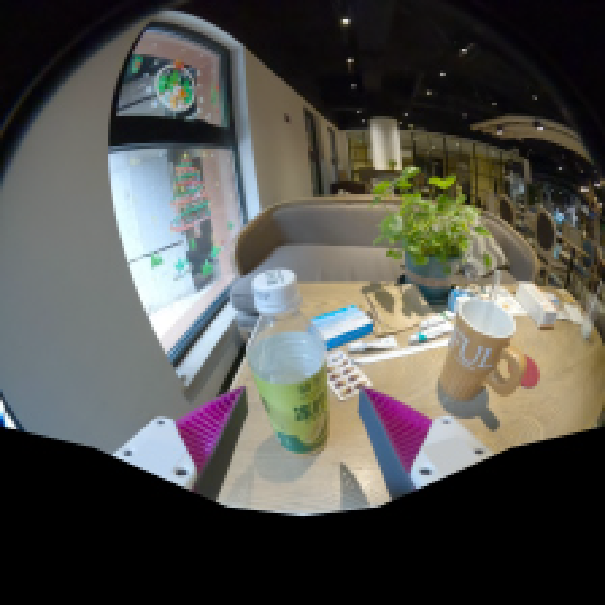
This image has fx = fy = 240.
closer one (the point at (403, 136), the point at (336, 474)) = The point at (336, 474)
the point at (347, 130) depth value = 4.91 m
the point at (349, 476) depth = 0.21 m
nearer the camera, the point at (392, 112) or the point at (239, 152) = The point at (239, 152)
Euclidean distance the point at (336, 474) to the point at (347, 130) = 6.70 m
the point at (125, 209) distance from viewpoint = 0.66 m
